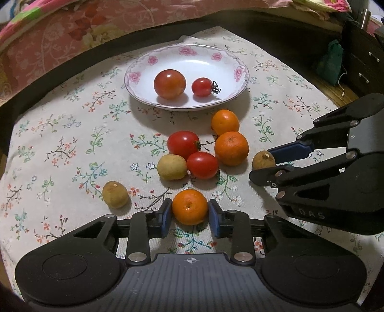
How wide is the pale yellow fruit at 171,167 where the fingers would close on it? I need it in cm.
3
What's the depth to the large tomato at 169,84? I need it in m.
0.21
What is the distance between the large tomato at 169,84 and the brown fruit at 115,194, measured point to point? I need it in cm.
15
